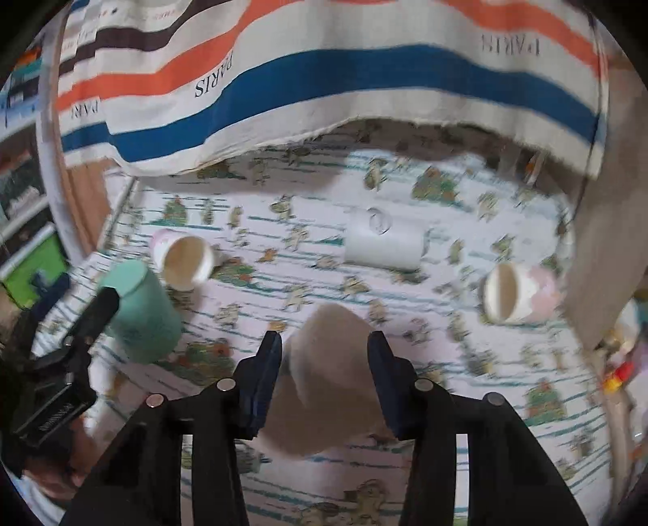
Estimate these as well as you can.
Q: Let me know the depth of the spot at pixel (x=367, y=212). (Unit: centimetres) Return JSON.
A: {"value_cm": 34}
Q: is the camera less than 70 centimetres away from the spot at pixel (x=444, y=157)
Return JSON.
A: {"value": true}
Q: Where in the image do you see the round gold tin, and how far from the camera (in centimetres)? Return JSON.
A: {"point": null, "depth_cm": null}
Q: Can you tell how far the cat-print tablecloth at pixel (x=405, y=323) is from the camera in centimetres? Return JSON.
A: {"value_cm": 28}
